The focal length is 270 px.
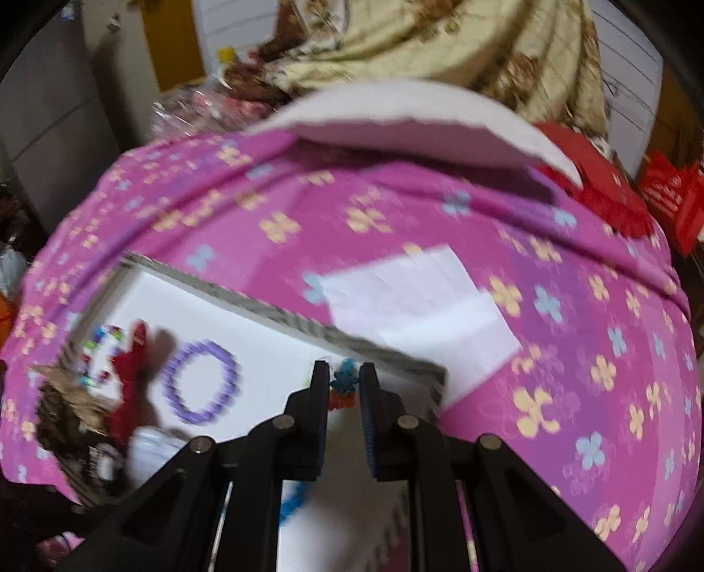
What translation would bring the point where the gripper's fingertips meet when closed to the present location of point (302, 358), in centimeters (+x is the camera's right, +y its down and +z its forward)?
(-2.8, 0.5, 6.3)

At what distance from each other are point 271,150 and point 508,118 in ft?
1.15

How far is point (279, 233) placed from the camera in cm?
27.7

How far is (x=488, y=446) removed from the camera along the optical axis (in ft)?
0.21

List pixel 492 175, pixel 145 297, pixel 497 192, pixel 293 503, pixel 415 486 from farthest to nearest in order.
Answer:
pixel 492 175
pixel 497 192
pixel 145 297
pixel 293 503
pixel 415 486

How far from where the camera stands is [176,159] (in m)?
0.46

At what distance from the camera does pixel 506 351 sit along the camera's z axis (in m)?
0.19

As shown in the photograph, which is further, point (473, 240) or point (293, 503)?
point (473, 240)

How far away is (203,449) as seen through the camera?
0.06 m

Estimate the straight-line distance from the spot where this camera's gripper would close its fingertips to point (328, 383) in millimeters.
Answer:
26

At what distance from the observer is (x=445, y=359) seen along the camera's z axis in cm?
18.6

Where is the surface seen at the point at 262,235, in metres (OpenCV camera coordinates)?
(-0.084, -0.071, 0.277)

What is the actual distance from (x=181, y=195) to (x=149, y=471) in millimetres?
350

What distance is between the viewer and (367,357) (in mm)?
176

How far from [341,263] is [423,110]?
202 millimetres

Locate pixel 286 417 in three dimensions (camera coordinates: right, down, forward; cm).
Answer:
(-1.7, 3.7, 7.9)

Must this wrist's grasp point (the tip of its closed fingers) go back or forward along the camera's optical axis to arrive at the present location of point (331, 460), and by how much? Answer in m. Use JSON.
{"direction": "forward", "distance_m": 0.022}

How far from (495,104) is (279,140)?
1.136ft

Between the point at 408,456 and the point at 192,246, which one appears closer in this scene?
the point at 408,456

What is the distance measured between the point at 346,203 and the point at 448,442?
0.909 feet

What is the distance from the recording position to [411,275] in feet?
0.77

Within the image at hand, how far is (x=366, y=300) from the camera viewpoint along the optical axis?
0.730 ft

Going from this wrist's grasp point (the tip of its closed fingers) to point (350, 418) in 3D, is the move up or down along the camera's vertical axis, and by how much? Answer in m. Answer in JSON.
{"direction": "down", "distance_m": 0.042}

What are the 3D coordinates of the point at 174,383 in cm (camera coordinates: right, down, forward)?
(-13.6, 6.8, 18.3)

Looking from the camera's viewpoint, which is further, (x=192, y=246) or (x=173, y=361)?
(x=192, y=246)

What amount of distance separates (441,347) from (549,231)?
220mm

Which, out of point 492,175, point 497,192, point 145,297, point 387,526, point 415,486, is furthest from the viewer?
point 492,175
